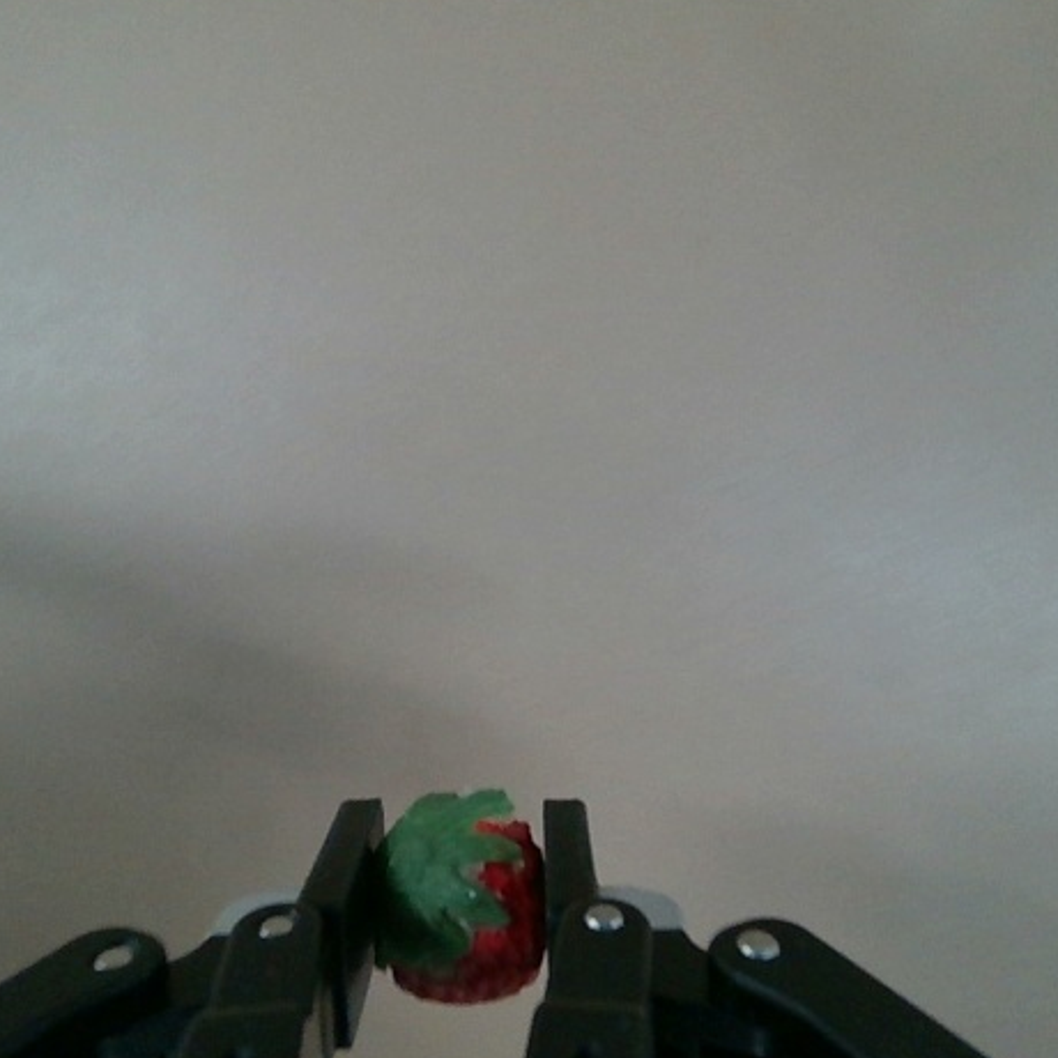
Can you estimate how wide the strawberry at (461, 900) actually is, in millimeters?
Maybe 26 mm.
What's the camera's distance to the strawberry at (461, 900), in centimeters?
About 12.5 cm.
